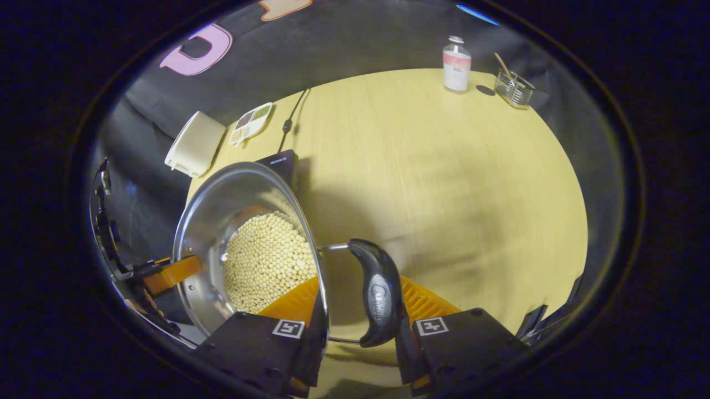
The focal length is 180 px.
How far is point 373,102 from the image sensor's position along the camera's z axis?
13.51 inches

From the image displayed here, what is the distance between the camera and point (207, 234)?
19.4 cm

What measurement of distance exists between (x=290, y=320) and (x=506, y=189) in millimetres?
334

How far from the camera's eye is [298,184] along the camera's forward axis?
1.058 feet

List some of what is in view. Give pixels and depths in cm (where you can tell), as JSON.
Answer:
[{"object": "pot", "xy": [221, 205], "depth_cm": 19.1}, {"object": "bottle", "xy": [456, 64]}, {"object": "wire basket", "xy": [512, 88]}, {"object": "cooktop", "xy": [279, 161], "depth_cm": 28.1}]

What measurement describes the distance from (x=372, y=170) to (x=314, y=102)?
0.304 metres

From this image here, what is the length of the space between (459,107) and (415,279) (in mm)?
386

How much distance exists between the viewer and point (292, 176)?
0.265m

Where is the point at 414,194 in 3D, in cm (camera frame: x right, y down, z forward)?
(8.9, -1.7, 25.9)

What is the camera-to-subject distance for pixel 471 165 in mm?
246

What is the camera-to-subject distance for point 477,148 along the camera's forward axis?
0.820 ft

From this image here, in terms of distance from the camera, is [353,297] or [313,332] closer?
[313,332]

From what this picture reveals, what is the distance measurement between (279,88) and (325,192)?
0.429 meters

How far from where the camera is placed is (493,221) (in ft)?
0.692

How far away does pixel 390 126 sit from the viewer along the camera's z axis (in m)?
0.310

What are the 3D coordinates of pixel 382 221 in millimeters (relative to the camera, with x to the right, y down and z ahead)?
(40, 30, 259)

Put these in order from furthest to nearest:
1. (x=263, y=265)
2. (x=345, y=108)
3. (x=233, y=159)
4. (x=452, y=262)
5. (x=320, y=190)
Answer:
(x=233, y=159)
(x=345, y=108)
(x=320, y=190)
(x=452, y=262)
(x=263, y=265)

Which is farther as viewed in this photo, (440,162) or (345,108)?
(345,108)
